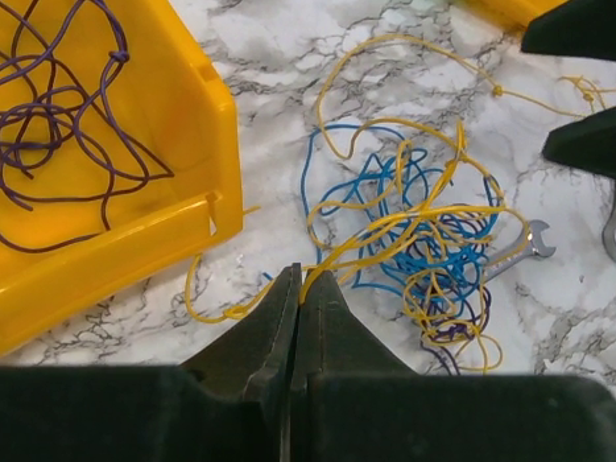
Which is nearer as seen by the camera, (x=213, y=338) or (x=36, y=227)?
(x=36, y=227)

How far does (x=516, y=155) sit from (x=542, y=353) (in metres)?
0.152

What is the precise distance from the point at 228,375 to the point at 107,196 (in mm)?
182

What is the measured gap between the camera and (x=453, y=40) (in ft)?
1.327

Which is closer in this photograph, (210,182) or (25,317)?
(25,317)

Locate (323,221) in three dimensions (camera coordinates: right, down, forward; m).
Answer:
(0.009, -0.006, 0.298)

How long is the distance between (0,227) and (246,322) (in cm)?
16.9

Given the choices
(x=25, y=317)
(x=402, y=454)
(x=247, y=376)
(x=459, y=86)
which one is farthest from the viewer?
(x=459, y=86)

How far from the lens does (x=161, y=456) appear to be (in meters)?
0.037

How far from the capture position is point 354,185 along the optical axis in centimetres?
31.4

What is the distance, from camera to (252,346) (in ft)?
0.297

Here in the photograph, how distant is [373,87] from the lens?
35.0 centimetres

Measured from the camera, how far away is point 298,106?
316mm

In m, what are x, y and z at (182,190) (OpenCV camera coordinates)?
(-0.060, -0.019, 0.250)

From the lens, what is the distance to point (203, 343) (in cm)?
24.8

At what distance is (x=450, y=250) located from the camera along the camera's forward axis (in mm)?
303

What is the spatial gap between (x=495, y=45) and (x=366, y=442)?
0.461 m

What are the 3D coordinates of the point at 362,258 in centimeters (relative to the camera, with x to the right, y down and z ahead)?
(3.1, 1.5, 29.8)

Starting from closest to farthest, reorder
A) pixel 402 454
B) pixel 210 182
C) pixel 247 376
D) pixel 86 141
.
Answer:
1. pixel 402 454
2. pixel 247 376
3. pixel 210 182
4. pixel 86 141

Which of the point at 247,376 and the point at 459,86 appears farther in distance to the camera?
the point at 459,86

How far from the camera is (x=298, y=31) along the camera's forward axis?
0.335m

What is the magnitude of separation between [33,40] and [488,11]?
36.1 centimetres

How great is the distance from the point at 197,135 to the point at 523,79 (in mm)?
327
